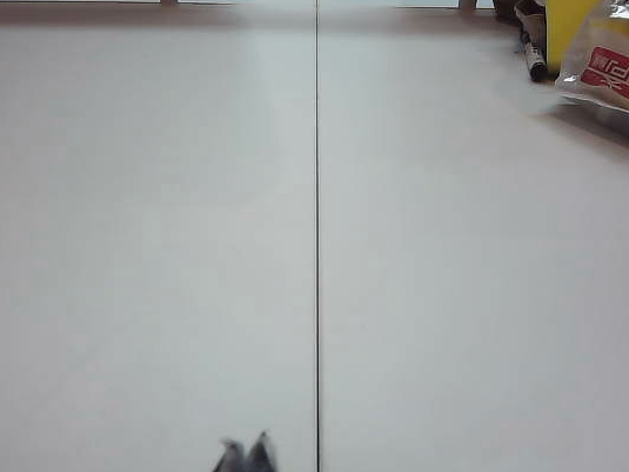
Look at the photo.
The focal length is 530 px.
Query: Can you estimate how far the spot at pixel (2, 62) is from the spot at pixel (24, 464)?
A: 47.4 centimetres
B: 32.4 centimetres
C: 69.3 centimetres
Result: A
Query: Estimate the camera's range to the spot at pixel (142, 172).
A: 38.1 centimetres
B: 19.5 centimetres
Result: A
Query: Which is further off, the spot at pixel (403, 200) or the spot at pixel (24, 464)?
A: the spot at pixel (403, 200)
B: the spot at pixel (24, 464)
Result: A
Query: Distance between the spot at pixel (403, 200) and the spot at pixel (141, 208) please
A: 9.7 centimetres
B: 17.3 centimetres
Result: B
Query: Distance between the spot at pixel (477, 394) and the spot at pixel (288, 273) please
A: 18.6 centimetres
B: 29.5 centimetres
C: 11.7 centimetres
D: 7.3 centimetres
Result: C
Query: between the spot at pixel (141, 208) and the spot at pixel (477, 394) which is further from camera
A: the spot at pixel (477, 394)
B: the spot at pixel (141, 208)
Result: B
